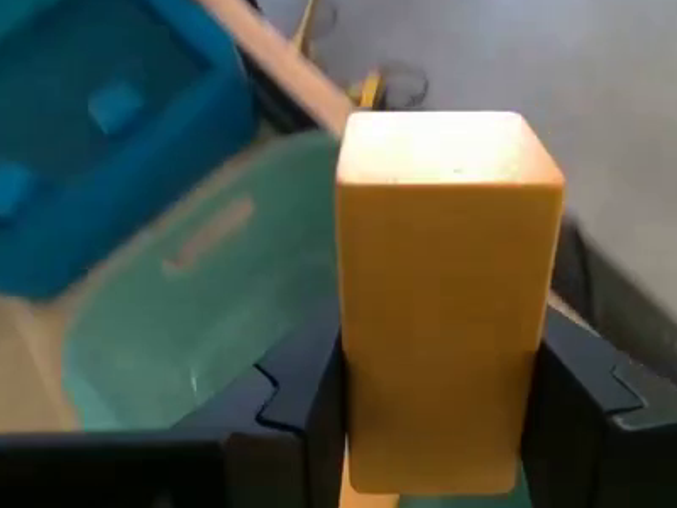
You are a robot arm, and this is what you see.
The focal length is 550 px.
### Taking the blue block @ (115, 104) as the fixed target, in which direction, right or left, must the short orange rectangular block @ (451, 182) travel within the frame?
left

### Does the short orange rectangular block @ (451, 182) stay within the width that fits between gripper fingers opened to 2 inches? Write 1 for yes and 0 for no.
1

### Down or up in the picture: which way must the short orange rectangular block @ (451, 182) go to end up at the blue block @ (115, 104)?
up

### The short orange rectangular block @ (451, 182) is where the blue block @ (115, 104) needs to go. Does it have to move closer to the camera or farther from the camera?
closer

